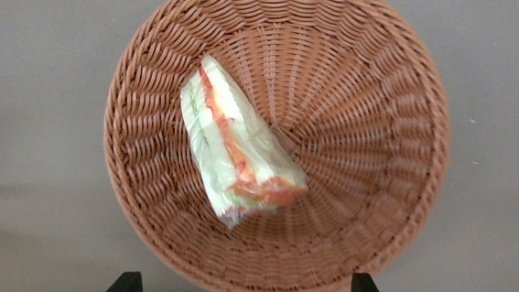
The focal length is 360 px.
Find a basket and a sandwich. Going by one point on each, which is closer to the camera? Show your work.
Basket: at (365, 122), depth: about 32.6 cm
Sandwich: at (236, 146), depth: about 24.9 cm
Compare the depths: 24.9 < 32.6
Answer: sandwich
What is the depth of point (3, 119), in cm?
35.4
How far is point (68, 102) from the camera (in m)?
0.349
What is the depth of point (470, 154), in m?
0.353
